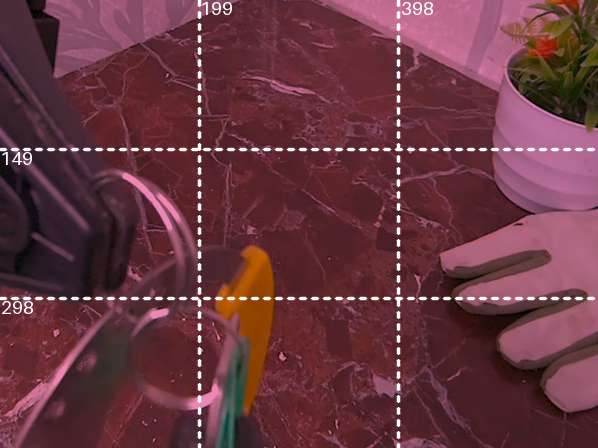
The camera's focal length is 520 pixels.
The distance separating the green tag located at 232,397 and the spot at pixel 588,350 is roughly 42 cm.
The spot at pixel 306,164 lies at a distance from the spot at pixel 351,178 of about 5 cm.
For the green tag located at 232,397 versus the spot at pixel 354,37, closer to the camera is the green tag located at 232,397.
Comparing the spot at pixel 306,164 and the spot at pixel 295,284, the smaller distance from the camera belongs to the spot at pixel 295,284.
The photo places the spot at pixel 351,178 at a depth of 56 cm.
